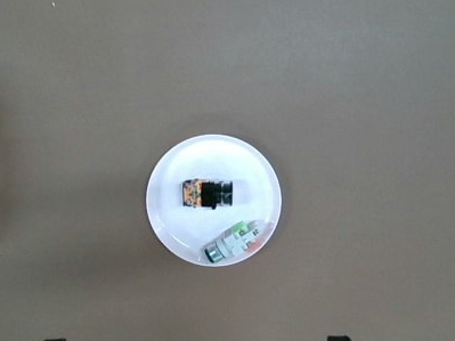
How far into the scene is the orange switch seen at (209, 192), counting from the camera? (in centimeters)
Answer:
Roughly 58.9 centimeters
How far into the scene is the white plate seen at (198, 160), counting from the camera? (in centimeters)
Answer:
Roughly 61.0 centimeters
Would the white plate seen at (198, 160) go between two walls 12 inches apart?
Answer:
Yes
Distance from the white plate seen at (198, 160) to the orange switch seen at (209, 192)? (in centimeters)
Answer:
Roughly 5.1 centimeters
